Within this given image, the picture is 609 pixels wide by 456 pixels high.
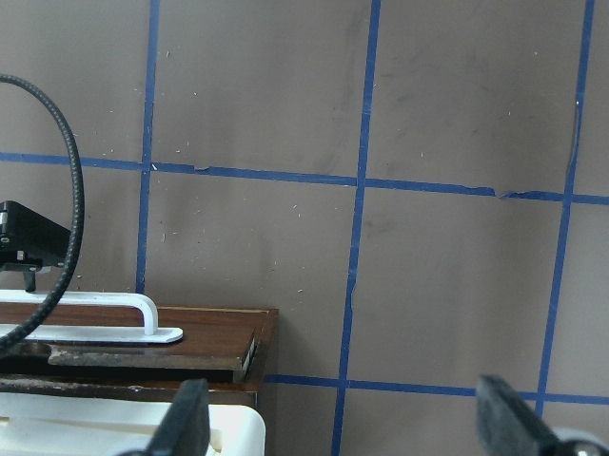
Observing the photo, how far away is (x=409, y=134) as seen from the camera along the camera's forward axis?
494 mm

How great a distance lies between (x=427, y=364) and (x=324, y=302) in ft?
0.467

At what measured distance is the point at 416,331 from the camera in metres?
0.514

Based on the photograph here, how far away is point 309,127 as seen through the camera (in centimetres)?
49.4

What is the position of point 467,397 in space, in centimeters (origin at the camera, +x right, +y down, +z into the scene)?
(19.1, 19.9, 52.1)

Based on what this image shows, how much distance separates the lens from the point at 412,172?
0.498 meters

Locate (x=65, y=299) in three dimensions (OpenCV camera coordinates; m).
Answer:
(-0.209, 0.061, 0.384)

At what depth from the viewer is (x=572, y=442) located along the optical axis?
106 millimetres

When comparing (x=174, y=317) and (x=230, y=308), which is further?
(x=230, y=308)

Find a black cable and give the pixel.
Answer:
[78, 191]

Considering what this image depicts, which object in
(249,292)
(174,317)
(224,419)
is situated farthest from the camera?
(249,292)

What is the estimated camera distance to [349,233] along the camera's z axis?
1.654 ft

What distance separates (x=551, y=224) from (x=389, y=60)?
0.859 feet

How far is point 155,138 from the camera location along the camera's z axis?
1.623 feet

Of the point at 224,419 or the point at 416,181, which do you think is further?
the point at 416,181

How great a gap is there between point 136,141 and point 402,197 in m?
0.305

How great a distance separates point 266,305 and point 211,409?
218 millimetres

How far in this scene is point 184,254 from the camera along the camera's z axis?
0.507 metres
